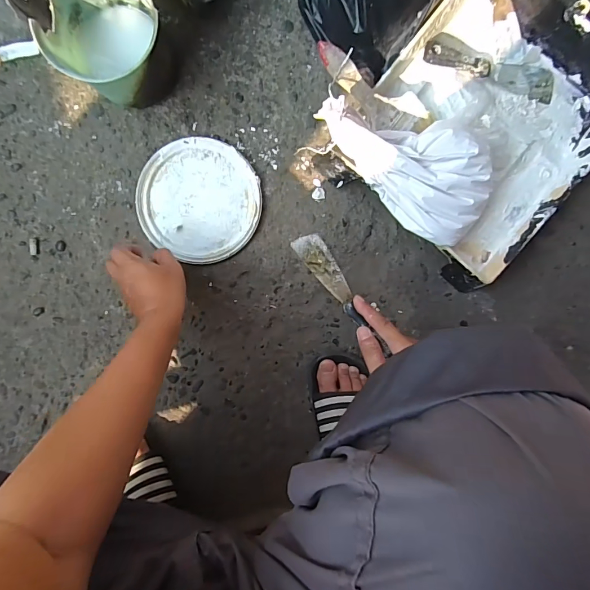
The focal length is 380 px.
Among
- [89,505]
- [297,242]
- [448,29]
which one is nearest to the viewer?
[89,505]

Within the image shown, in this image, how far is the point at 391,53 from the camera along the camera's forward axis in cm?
51.0

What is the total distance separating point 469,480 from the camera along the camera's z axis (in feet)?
0.526

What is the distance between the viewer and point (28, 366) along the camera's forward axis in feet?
1.967

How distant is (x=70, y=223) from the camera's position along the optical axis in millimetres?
578

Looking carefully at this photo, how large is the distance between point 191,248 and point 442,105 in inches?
16.45

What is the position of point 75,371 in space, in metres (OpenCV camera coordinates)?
(-0.338, 0.117, 0.599)

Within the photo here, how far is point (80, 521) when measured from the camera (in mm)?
290

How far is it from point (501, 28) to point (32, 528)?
2.477ft

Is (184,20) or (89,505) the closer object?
(89,505)

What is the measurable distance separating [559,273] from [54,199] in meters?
0.781

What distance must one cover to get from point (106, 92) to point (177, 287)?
0.310m

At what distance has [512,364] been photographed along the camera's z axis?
0.192m

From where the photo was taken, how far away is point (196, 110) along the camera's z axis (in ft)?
1.849

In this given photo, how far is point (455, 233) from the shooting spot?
0.493m

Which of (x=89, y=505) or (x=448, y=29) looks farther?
(x=448, y=29)

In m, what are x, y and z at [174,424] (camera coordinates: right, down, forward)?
(-0.187, 0.200, 0.606)

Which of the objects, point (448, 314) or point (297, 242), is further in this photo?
point (448, 314)

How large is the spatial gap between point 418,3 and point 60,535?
26.09 inches

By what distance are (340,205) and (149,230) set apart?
0.290m

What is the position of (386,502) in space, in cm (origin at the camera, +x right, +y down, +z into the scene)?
(4.2, 9.5, 18.1)

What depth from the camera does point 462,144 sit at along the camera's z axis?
0.460 metres

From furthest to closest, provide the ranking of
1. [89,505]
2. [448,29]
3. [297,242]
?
[448,29] → [297,242] → [89,505]
